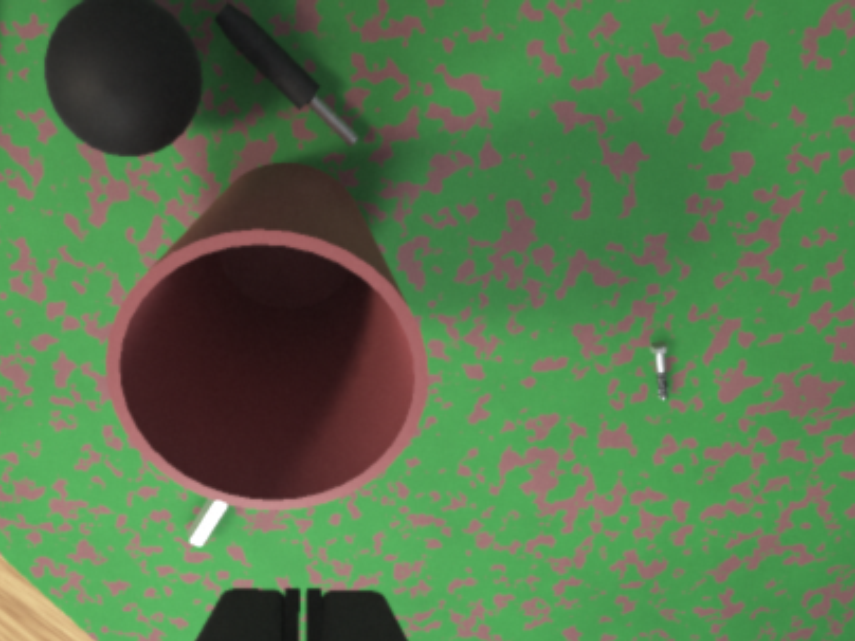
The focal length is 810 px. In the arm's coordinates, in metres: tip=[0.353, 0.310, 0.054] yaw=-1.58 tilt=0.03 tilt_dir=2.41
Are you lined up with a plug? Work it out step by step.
Plug: pixel (280, 68)
Spot straight below the gripper: (320, 209)
Error right in the image ≈ -0.012 m
Error up in the image ≈ 0.028 m
Image right, in the arm's axes = (cos(yaw), sin(yaw)) = (cos(-1.58), sin(-1.58)) = (-0.009, -1.000)
Image up, in the arm's axes = (-sin(yaw), cos(yaw)) = (1.000, -0.009)
Move = error right × image right + error up × image up = -0.012 × (-0.009, -1.000) + 0.028 × (1.000, -0.009) = (0.028, 0.012) m
Goal = tip + move = (0.353, 0.310) + (0.028, 0.012) = (0.381, 0.322) m
Distance to move = √(0.028² + 0.012²) = 0.030 m
Lined up (within 0.02 m)? 0.030 ≥ 0.02, so no
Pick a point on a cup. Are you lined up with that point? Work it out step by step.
Cup: pixel (269, 348)
Spot straight below the gripper: (320, 209)
Error right in the image ≈ -0.015 m
Error up in the image ≈ -0.048 m
Image right, in the arm's axes = (cos(yaw), sin(yaw)) = (cos(-1.58), sin(-1.58)) = (-0.009, -1.000)
Image up, in the arm's axes = (-sin(yaw), cos(yaw)) = (1.000, -0.009)
Move = error right × image right + error up × image up = -0.015 × (-0.009, -1.000) + (-0.048) × (1.000, -0.009) = (-0.048, 0.015) m
Goal = tip + move = (0.353, 0.310) + (-0.048, 0.015) = (0.305, 0.325) m
Distance to move = √((-0.048)² + 0.015²) = 0.050 m
Lined up (within 0.02 m)? 0.050 ≥ 0.02, so no
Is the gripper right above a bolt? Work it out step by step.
Bolt: pixel (661, 367)
Spot straight below the gripper: (320, 209)
Error right in the image ≈ 0.113 m
Error up in the image ≈ -0.063 m
Image right, in the arm's axes = (cos(yaw), sin(yaw)) = (cos(-1.58), sin(-1.58)) = (-0.009, -1.000)
Image up, in the arm's axes = (-sin(yaw), cos(yaw)) = (1.000, -0.009)
Move = error right × image right + error up × image up = 0.113 × (-0.009, -1.000) + (-0.063) × (1.000, -0.009) = (-0.064, -0.112) m
Goal = tip + move = (0.353, 0.310) + (-0.064, -0.112) = (0.289, 0.198) m
Distance to move = √((-0.064)² + (-0.112)²) = 0.129 m
Lined up (within 0.02 m)? 0.129 ≥ 0.02, so no
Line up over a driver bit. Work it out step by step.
Driver bit: pixel (206, 521)
Spot straight below the gripper: (320, 209)
Error right in the image ≈ -0.041 m
Error up in the image ≈ -0.131 m
Image right, in the arm's axes = (cos(yaw), sin(yaw)) = (cos(-1.58), sin(-1.58)) = (-0.009, -1.000)
Image up, in the arm's axes = (-sin(yaw), cos(yaw)) = (1.000, -0.009)
Move = error right × image right + error up × image up = -0.041 × (-0.009, -1.000) + (-0.131) × (1.000, -0.009) = (-0.131, 0.042) m
Goal = tip + move = (0.353, 0.310) + (-0.131, 0.042) = (0.222, 0.352) m
Distance to move = √((-0.131)² + 0.042²) = 0.138 m
Lined up to begin with (within 0.02 m)? 0.138 ≥ 0.02, so no
